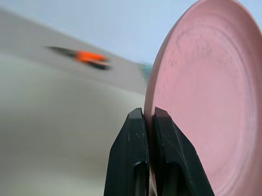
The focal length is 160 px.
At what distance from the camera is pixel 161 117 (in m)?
0.080

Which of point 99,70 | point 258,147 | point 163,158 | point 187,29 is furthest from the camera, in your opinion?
point 99,70

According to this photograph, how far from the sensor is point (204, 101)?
148 mm

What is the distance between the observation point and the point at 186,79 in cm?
13.5

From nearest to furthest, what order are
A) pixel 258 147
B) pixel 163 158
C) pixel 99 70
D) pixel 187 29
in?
pixel 163 158, pixel 187 29, pixel 258 147, pixel 99 70

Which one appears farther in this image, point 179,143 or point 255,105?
point 255,105

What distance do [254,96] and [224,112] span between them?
64mm

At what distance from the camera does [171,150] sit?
0.064 metres

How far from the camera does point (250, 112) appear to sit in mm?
197

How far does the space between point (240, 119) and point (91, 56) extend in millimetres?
431

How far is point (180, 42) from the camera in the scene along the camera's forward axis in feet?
0.414

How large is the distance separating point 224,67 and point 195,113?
7.1 centimetres

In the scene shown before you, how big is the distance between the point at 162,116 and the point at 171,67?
0.182ft

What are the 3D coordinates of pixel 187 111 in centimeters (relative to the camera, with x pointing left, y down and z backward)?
(-4.8, 1.1, -13.5)

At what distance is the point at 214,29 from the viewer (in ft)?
0.498

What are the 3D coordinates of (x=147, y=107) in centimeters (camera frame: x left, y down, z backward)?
(-0.8, 0.4, -8.5)

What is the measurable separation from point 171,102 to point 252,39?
0.135 metres

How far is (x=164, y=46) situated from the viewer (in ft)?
0.323

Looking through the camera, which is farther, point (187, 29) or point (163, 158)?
point (187, 29)

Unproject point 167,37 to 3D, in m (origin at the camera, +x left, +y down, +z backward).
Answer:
(-0.023, -0.040, -0.104)

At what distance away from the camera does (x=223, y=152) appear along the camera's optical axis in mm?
166
